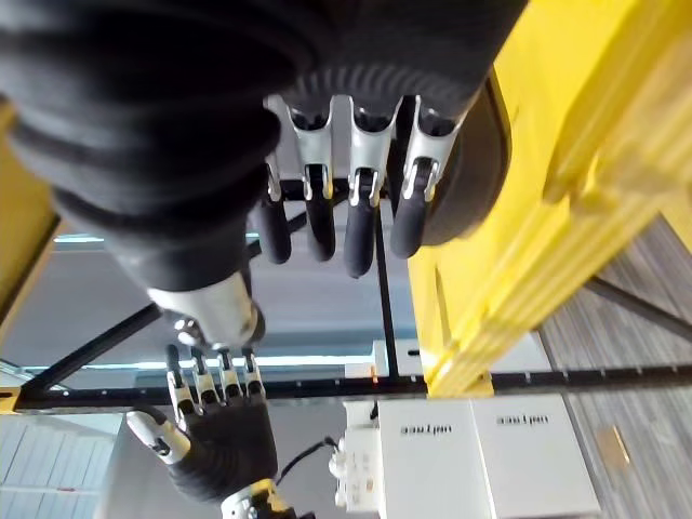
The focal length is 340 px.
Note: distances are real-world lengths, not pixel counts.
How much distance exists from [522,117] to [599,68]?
69 millimetres

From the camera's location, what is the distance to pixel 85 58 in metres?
0.04

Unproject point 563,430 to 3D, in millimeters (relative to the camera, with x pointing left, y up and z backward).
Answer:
(-760, -502, -1108)

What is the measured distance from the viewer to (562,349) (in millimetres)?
1307

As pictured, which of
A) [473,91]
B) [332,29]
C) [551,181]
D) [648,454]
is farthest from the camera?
[648,454]

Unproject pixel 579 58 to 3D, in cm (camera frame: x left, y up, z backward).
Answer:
(-10.7, 9.3, -14.6)

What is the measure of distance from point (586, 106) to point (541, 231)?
0.205ft

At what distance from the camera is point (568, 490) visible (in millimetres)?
1016

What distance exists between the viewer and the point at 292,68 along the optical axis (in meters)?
0.06

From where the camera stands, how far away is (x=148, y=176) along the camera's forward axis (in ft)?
0.18

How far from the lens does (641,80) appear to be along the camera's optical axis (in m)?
0.11

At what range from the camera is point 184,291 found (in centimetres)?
8.5

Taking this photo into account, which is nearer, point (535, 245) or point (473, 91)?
point (473, 91)

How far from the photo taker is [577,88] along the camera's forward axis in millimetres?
148

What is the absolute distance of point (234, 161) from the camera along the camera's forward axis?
62mm

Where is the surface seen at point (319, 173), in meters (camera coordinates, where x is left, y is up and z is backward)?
(0.004, 0.041, -0.137)

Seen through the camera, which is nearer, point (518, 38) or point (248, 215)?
point (248, 215)

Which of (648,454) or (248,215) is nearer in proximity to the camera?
(248,215)

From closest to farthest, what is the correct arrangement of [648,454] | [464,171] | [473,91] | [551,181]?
[473,91] → [551,181] → [464,171] → [648,454]

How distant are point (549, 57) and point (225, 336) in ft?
0.68

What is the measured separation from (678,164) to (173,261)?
185mm

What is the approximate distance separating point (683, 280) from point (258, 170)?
1.24 m

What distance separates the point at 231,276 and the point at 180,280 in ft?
0.08
